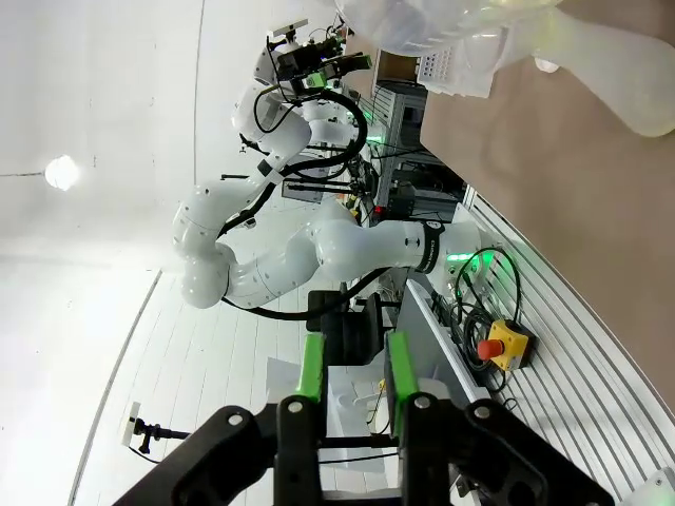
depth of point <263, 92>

roughly 64 cm

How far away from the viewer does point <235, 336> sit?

roughly 293 cm

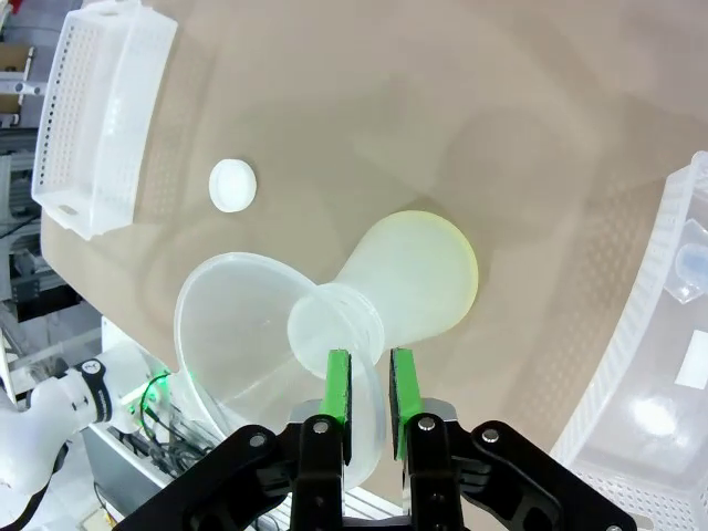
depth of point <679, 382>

roughly 26 cm

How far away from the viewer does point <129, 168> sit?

roughly 43 cm

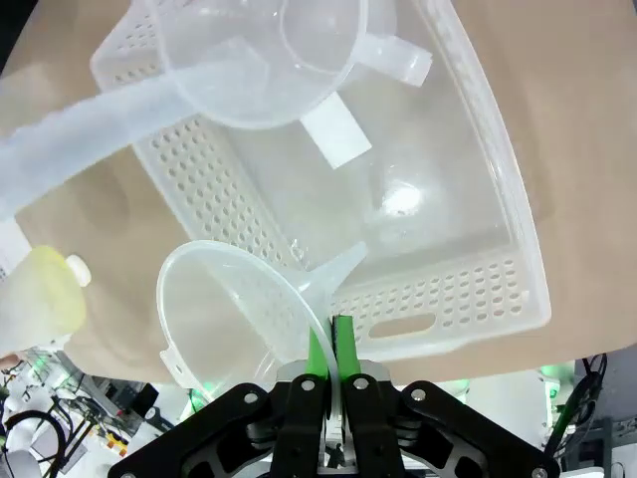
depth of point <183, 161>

roughly 25 cm

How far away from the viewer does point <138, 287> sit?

roughly 45 cm

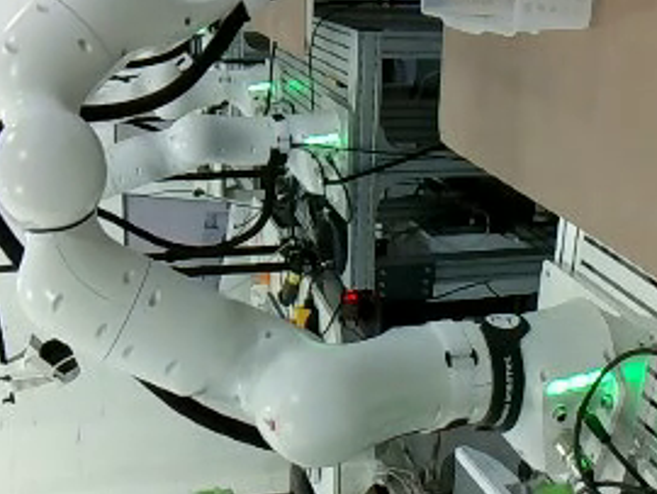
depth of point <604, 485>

roughly 86 cm

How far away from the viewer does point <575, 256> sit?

roughly 100 cm

